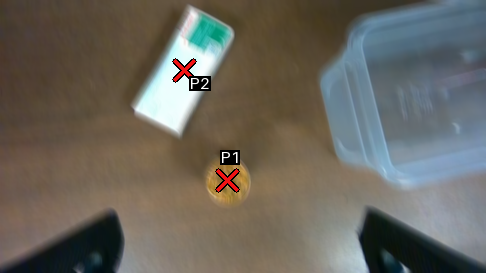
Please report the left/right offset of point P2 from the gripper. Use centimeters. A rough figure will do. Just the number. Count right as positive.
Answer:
-6
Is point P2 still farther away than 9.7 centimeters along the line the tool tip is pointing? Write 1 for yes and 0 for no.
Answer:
1
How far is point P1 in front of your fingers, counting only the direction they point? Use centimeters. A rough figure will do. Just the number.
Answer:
11
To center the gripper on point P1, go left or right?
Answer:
left
